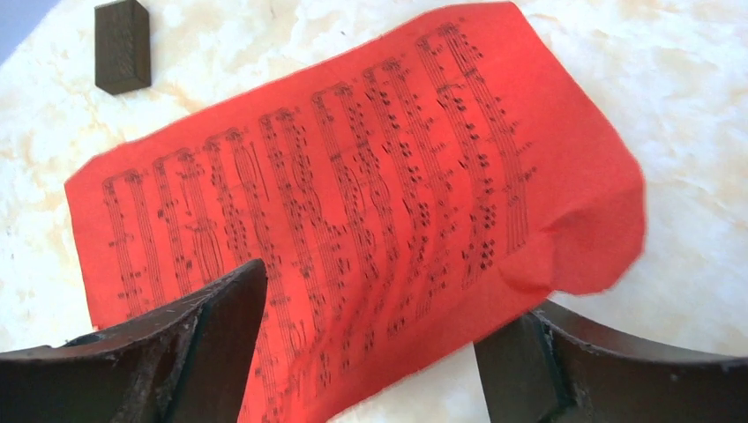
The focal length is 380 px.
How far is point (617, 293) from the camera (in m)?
0.188
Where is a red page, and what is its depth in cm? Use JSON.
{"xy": [419, 172], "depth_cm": 20.8}
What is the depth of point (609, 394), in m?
0.060
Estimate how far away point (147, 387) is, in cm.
6.9
